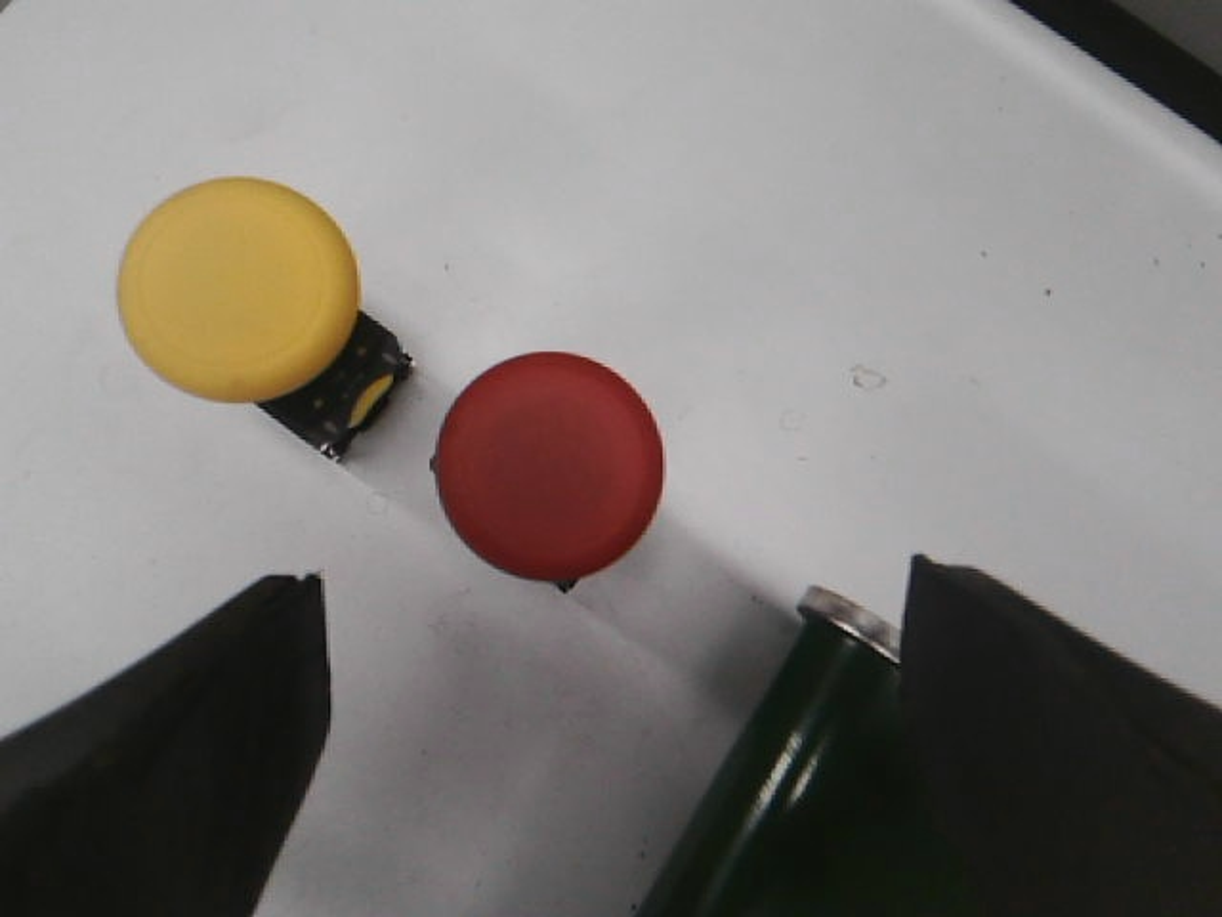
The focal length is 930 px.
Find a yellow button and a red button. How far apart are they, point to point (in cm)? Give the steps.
Yellow button: at (239, 285), depth ≈ 15.6 cm
Red button: at (548, 444), depth ≈ 15.6 cm
Offset in the image plane ≈ 5.7 cm
Depth offset = 15.6 − 15.6 = 0.0 cm
Distance = √(offset in the image plane² + depth offset²) = √(5.7² + 0.0²) = 5.7 cm
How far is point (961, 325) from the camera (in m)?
0.249
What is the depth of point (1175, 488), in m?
0.247
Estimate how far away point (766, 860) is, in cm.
15.3
